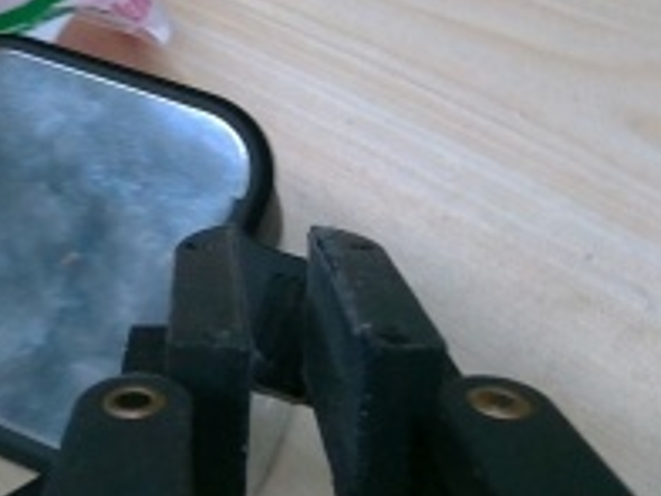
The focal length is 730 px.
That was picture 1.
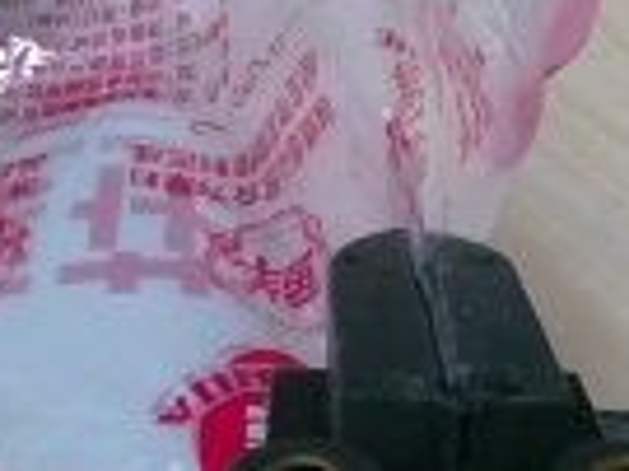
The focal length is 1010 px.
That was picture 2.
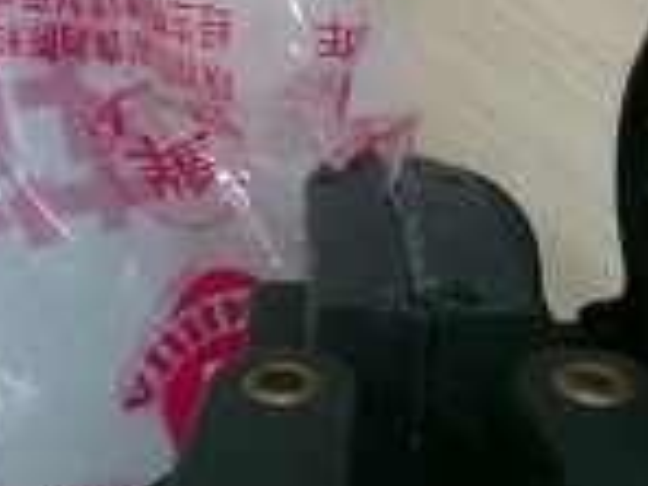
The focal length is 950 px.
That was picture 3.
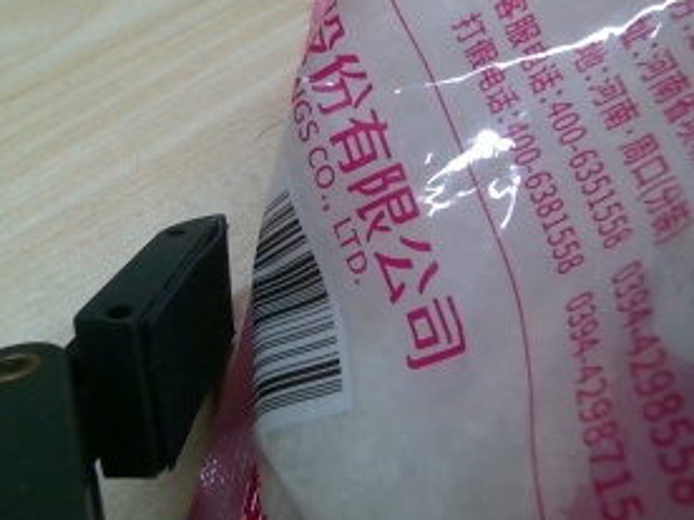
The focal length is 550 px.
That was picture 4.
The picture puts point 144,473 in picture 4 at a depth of seven centimetres.
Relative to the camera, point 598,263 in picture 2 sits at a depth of twenty-seven centimetres.
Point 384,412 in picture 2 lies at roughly eight centimetres from the camera.
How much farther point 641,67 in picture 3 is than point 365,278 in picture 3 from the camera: three centimetres.
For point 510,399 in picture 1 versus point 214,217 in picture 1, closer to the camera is point 510,399 in picture 1.
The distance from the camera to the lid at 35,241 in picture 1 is thirteen centimetres.
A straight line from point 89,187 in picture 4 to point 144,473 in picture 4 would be seven centimetres long.
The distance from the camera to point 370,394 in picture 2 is eight centimetres.
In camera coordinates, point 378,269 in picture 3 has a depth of nine centimetres.
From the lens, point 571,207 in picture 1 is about twenty-two centimetres away.
